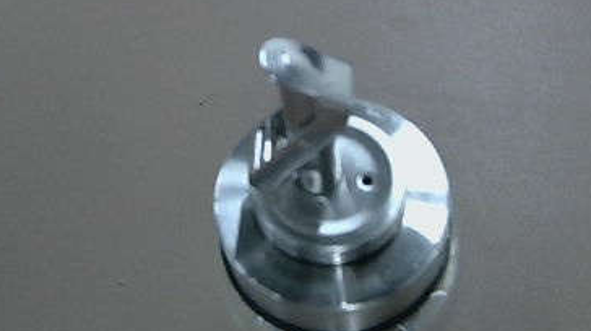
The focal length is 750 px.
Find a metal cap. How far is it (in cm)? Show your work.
Location: (332, 198)
Edge pixels: (226, 162), (451, 238)
Span in pixels = sqrt((451 - 226)^2 + (238 - 162)^2) = 237 px
Physical span: about 5.0 cm
Distance = focal length * physical span / span in pixels = 750 * 5.0 / 237 = 15.8 cm
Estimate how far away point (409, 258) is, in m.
0.150
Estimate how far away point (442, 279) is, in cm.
16.2
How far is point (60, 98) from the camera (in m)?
0.381
